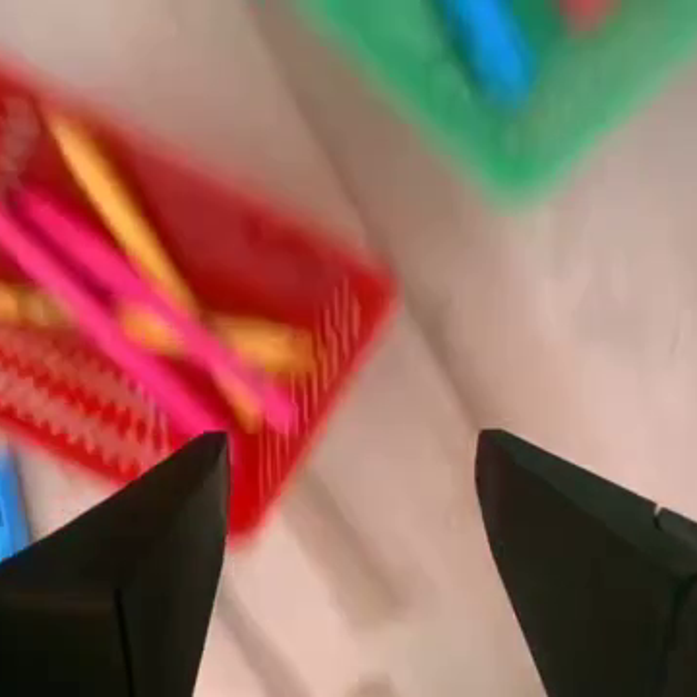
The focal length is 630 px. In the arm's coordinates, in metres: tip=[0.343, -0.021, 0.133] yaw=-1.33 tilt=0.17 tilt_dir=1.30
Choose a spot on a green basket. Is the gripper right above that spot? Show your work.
Green basket: pixel (603, 66)
Going straight down, the gripper lands at: (378, 337)
Error right in the picture: about 0.070 m
Error up in the picture: about 0.084 m
Picture right, in the arm's axes = (cos(yaw), sin(yaw)) = (cos(-1.33), sin(-1.33)) = (0.238, -0.971)
Picture up, in the arm's axes = (-sin(yaw), cos(yaw)) = (0.971, 0.238)
Move = error right * picture right + error up * picture up = 0.070 * (0.238, -0.971) + 0.084 * (0.971, 0.238) = (0.098, -0.048) m
Goal = tip + move = (0.343, -0.021) + (0.098, -0.048) = (0.441, -0.069) m
Distance to move = sqrt(0.098^2 + (-0.048)^2) = 0.109 m
Lined up (within 0.02 m)? 0.109 >= 0.02, so no
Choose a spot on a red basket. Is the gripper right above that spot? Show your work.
Red basket: pixel (28, 376)
Going straight down, the gripper lands at: (378, 337)
Error right in the picture: about -0.135 m
Error up in the picture: about -0.024 m
Picture right, in the arm's axes = (cos(yaw), sin(yaw)) = (cos(-1.33), sin(-1.33)) = (0.238, -0.971)
Picture up, in the arm's axes = (-sin(yaw), cos(yaw)) = (0.971, 0.238)
Move = error right * picture right + error up * picture up = -0.135 * (0.238, -0.971) + (-0.024) * (0.971, 0.238) = (-0.055, 0.125) m
Goal = tip + move = (0.343, -0.021) + (-0.055, 0.125) = (0.288, 0.104) m
Distance to move = sqrt((-0.055)^2 + 0.125^2) = 0.137 m
Lined up (within 0.02 m)? 0.137 >= 0.02, so no
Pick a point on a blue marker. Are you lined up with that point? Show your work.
Blue marker: pixel (496, 51)
Going straight down, the gripper lands at: (378, 337)
Error right in the picture: about 0.034 m
Error up in the picture: about 0.087 m
Picture right, in the arm's axes = (cos(yaw), sin(yaw)) = (cos(-1.33), sin(-1.33)) = (0.238, -0.971)
Picture up, in the arm's axes = (-sin(yaw), cos(yaw)) = (0.971, 0.238)
Move = error right * picture right + error up * picture up = 0.034 * (0.238, -0.971) + 0.087 * (0.971, 0.238) = (0.093, -0.012) m
Goal = tip + move = (0.343, -0.021) + (0.093, -0.012) = (0.436, -0.033) m
Distance to move = sqrt(0.093^2 + (-0.012)^2) = 0.094 m
Lined up (within 0.02 m)? 0.094 >= 0.02, so no
